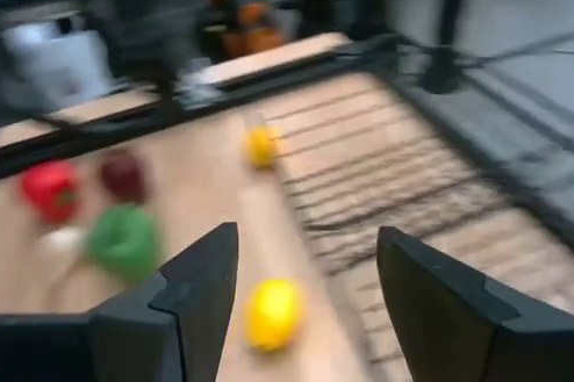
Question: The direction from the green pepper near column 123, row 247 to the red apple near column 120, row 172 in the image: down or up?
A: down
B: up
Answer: B

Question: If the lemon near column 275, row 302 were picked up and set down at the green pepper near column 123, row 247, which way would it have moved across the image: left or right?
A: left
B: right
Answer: A

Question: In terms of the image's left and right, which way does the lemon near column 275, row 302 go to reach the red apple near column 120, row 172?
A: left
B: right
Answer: A

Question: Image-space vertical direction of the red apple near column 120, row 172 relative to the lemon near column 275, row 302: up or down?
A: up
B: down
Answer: A

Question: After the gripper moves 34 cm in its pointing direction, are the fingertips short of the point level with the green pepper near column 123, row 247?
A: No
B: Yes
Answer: A

